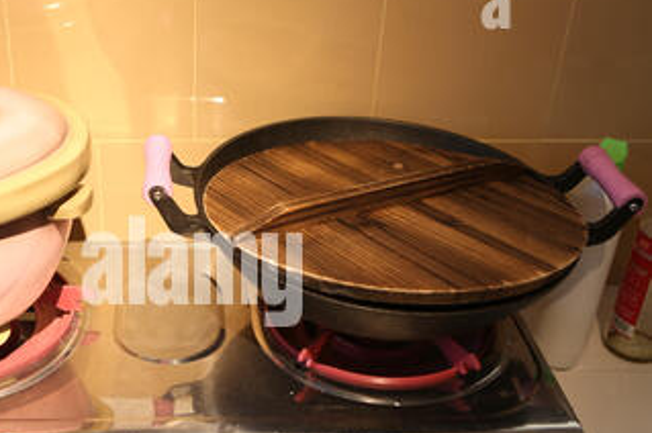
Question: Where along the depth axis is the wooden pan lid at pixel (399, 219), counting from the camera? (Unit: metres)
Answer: about 1.074 m

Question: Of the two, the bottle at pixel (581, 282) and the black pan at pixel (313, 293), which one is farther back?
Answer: the bottle

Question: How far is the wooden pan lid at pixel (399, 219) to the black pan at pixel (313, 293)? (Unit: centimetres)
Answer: about 14.3 cm

